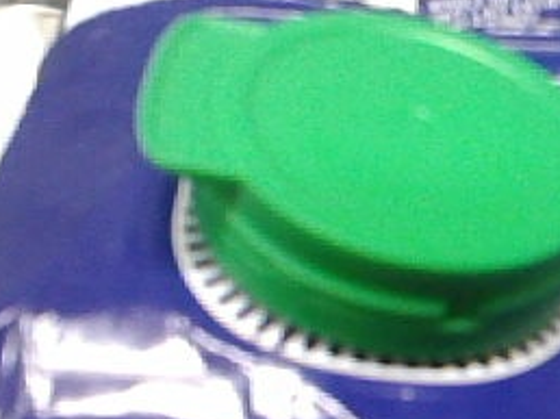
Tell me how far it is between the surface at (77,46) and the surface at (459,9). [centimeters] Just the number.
3.5

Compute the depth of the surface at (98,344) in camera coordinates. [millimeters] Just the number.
65

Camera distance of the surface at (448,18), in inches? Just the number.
3.9

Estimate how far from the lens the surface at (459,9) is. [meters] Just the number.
0.101

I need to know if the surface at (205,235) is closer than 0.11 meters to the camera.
Yes.

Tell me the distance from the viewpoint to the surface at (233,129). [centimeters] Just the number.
6.7

